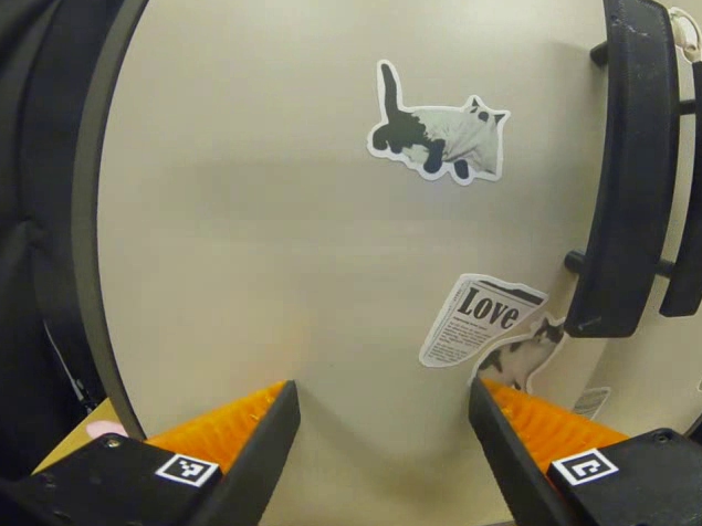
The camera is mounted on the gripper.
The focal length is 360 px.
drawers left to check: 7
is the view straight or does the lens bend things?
the lens bends things, with straight edges looking curved like in a fisheye shot.
Identify whichever of the point at (287,293) and the cat sticker at (439,137) lies farther from the camera.
The point at (287,293)
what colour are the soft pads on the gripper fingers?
bright orange
What is the depth value of the spot at (301,177)?
0.122 m
Which is further into the scene, the point at (185,349) or the point at (278,166)?
The point at (185,349)
depth check: the point at (582,438) beyond the point at (328,295)? Reply YES or NO.
NO
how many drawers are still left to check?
7 drawers
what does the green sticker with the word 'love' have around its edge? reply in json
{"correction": "the sticker with 'love' on it isn't green, it looks like a grey and white newspaper scrap", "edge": "a white border"}
